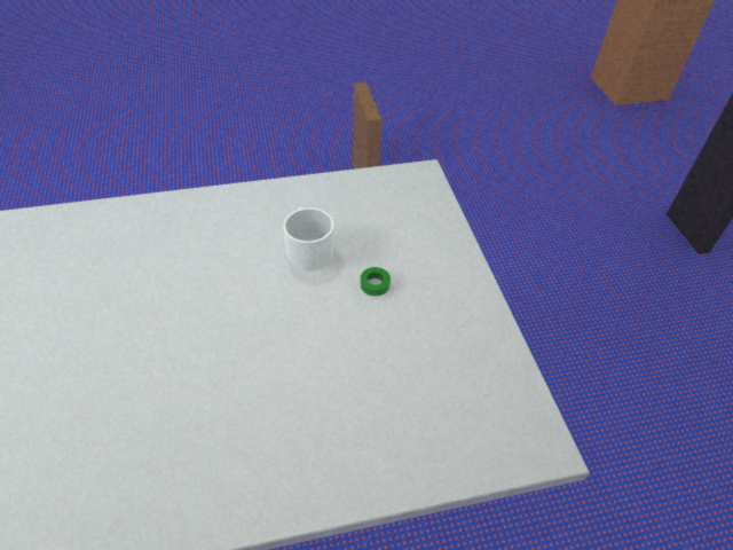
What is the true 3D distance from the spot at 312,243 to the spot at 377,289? 14.8 cm
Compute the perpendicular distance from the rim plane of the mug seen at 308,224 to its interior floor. 7.4 cm
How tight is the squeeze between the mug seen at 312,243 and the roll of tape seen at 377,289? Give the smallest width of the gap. 7.5 cm
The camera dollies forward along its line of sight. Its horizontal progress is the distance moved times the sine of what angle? 42°
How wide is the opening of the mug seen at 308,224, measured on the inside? 8.8 cm
